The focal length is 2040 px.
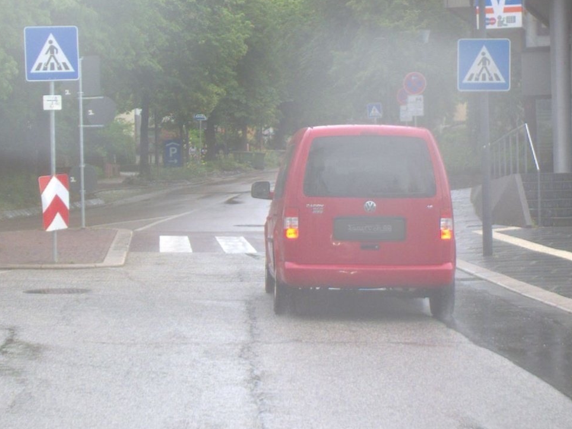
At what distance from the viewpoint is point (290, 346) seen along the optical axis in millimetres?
16479

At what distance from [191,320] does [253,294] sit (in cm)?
367

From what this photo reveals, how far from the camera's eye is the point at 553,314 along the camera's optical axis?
2002 centimetres

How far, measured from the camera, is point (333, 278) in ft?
60.8

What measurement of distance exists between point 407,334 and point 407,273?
0.83m

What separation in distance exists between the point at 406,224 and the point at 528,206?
61.4 feet

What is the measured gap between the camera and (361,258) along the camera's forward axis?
61.0 ft

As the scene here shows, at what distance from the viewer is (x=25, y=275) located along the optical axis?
83.0 feet

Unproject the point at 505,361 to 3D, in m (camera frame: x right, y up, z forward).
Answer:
(1.65, -1.10, 15.44)

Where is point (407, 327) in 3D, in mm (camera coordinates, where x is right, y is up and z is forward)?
(1098, -1012, 18576)

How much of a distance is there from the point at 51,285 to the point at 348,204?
6.43 meters

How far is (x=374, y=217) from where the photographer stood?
18.6 m

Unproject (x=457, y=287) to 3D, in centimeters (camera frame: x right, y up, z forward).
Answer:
(156, -66, 1867)

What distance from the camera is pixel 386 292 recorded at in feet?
61.5

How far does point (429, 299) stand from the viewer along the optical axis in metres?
19.3

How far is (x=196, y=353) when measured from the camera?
51.6ft

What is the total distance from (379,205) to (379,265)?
55cm
